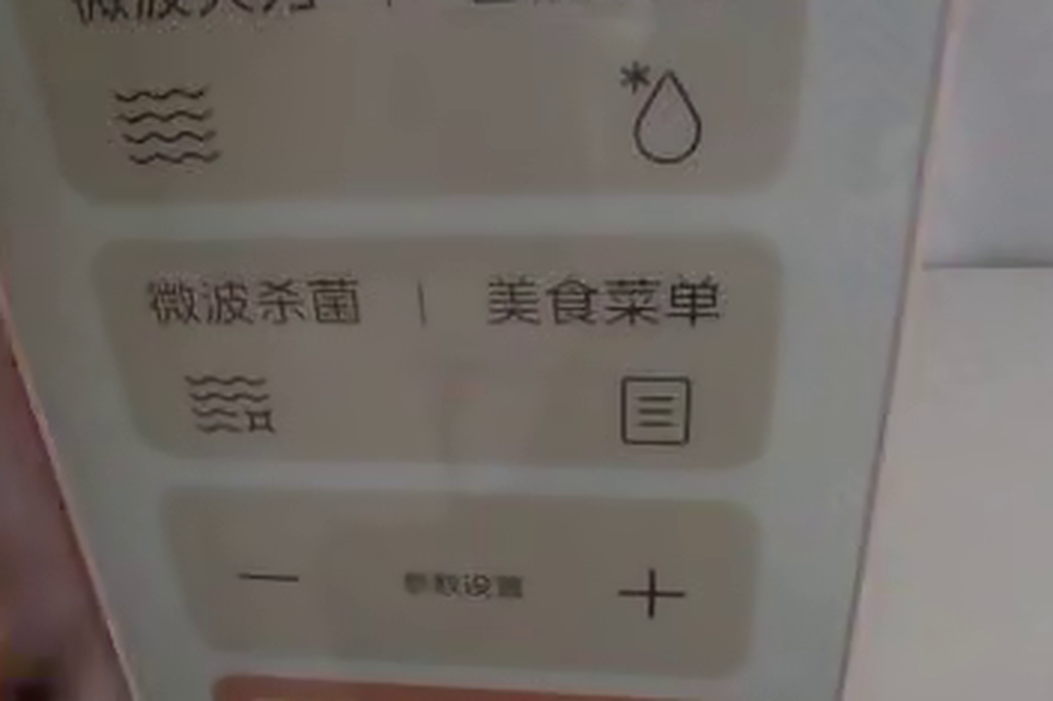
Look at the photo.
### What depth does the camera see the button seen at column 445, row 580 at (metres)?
0.119 m

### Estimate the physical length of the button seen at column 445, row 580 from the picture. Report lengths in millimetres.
59 mm

